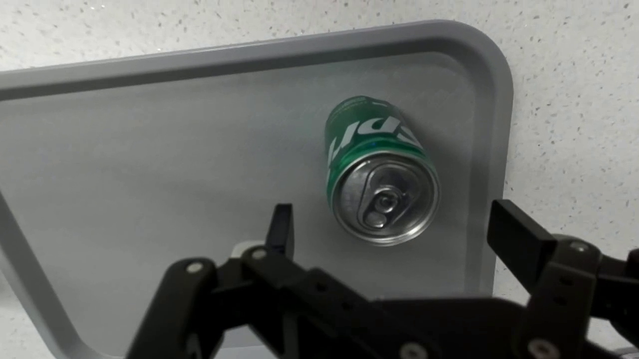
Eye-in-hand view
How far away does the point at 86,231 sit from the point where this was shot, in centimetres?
That's 30.9 centimetres.
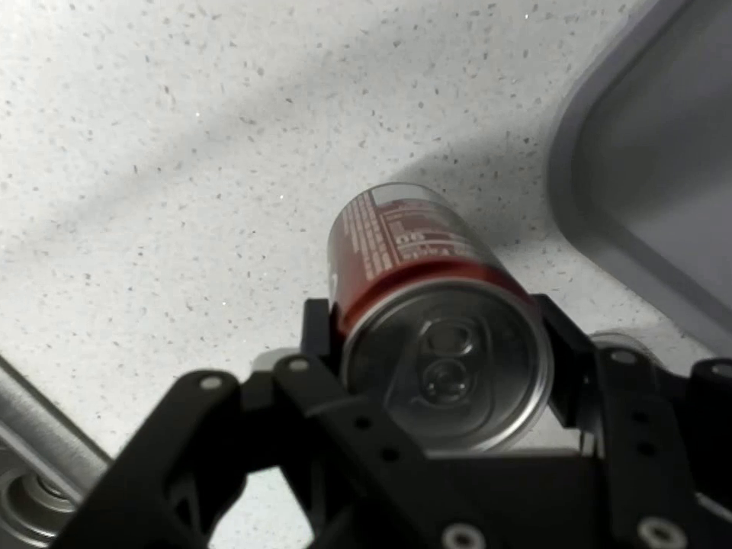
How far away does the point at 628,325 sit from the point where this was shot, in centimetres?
That's 30.6 centimetres.
